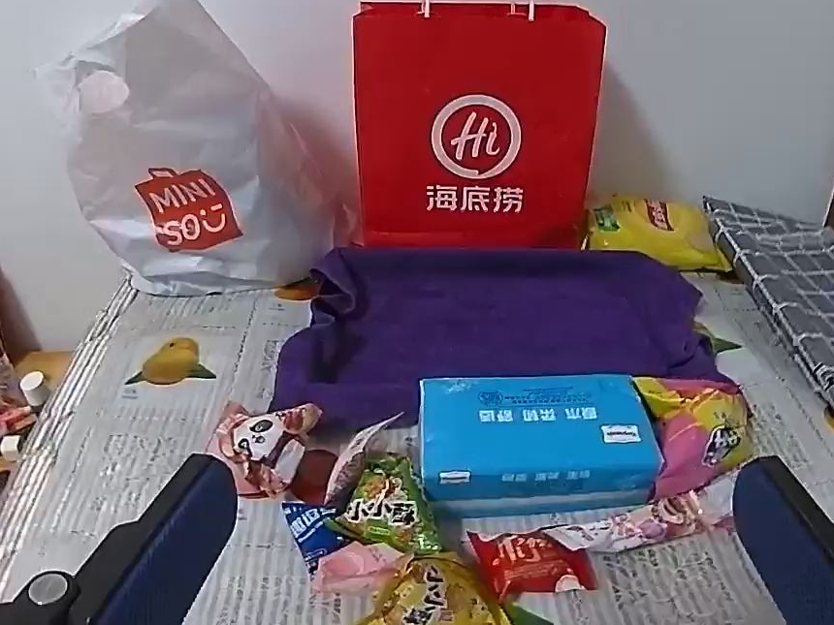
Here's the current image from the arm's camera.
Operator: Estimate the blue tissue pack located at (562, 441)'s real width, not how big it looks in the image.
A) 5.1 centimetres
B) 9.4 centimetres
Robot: B) 9.4 centimetres
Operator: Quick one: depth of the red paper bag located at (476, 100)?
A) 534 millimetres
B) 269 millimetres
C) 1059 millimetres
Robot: A) 534 millimetres
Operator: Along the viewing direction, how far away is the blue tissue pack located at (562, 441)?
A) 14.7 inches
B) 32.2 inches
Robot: A) 14.7 inches
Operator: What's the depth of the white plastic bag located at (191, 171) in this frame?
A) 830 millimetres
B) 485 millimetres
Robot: B) 485 millimetres
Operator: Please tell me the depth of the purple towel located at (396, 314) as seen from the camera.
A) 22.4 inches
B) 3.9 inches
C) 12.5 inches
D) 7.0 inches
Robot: A) 22.4 inches
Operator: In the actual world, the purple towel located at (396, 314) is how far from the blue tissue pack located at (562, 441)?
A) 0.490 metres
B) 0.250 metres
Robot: B) 0.250 metres
